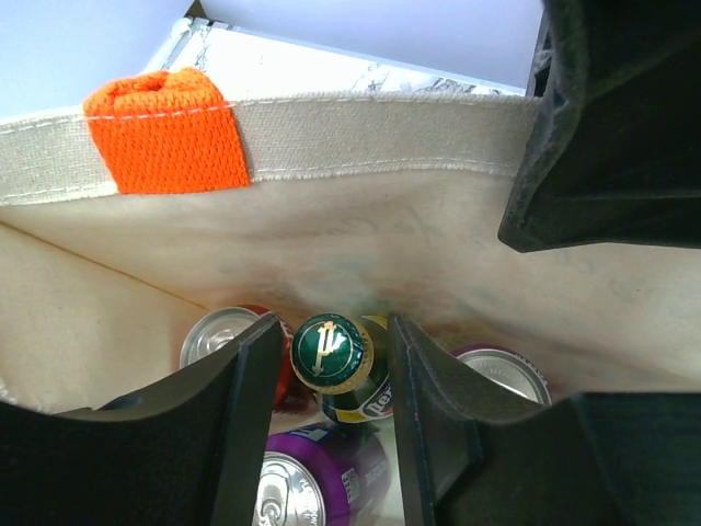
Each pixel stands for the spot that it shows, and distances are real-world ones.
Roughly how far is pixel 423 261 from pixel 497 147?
0.238 feet

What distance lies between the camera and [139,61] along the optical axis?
1.627 ft

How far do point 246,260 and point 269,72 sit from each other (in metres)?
0.341

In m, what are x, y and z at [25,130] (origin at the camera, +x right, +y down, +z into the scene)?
(-0.083, -0.035, 0.107)

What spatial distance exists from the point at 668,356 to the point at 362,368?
138 millimetres

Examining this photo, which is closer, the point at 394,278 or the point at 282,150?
the point at 282,150

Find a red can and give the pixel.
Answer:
(220,335)

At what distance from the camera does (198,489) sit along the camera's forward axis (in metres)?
0.066

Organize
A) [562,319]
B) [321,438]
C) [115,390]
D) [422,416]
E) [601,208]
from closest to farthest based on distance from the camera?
1. [422,416]
2. [601,208]
3. [115,390]
4. [562,319]
5. [321,438]

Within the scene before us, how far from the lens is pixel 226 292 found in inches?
8.90

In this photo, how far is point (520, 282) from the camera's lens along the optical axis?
0.174m

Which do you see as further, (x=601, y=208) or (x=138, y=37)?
(x=138, y=37)

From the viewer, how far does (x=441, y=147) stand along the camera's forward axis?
10.8cm

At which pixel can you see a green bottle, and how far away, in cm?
(329, 353), 14.4 cm

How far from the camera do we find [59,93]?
428 millimetres

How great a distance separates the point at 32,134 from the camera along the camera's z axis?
10.8 cm

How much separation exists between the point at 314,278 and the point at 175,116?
0.113 m

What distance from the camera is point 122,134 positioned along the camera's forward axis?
0.105 metres

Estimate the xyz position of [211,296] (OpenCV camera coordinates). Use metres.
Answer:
(-0.077, 0.015, 0.232)
